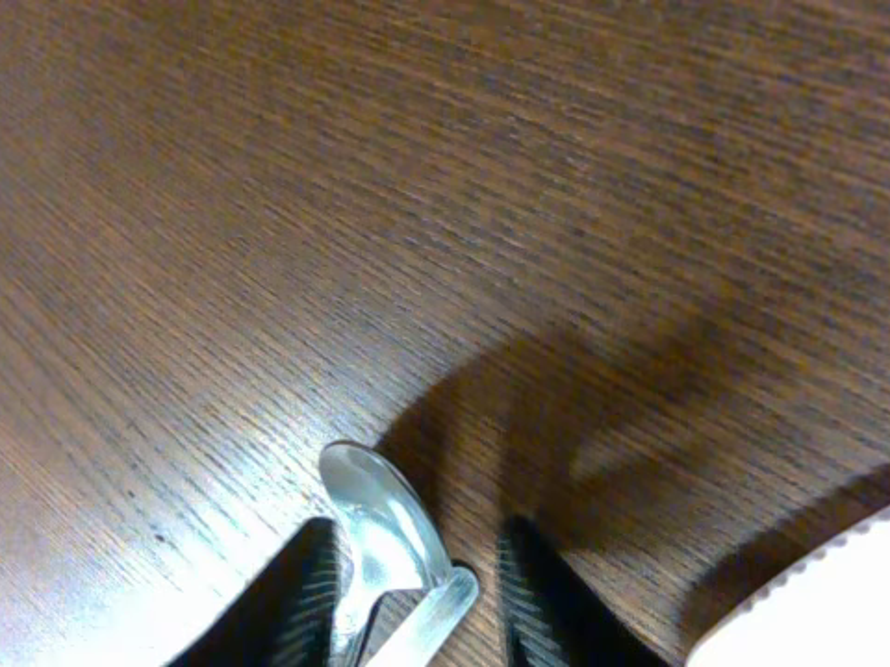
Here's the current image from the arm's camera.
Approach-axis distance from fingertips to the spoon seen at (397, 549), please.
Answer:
Around 0.9 cm forward.
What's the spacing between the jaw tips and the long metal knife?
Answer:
Approximately 2.3 cm.
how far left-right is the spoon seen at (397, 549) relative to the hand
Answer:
My estimate is 0.3 cm to the left.
